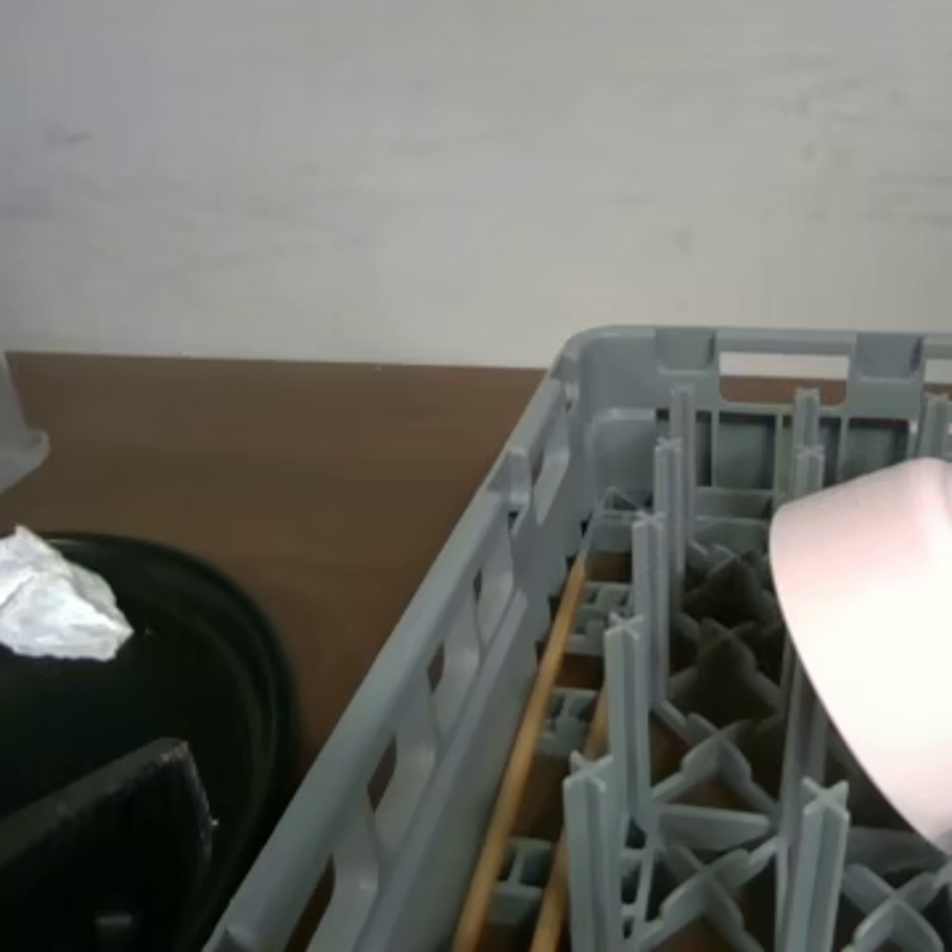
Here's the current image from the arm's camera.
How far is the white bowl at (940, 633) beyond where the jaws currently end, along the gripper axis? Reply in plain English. Along the tool axis, the white bowl at (940, 633) sits beyond the tool tip by 10.5 cm.
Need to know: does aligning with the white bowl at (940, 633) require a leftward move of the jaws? no
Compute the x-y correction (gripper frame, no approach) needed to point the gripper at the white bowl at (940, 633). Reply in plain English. To center the white bowl at (940, 633) on the tool axis, the gripper moves 8.2 cm to the right and 5.3 cm down.
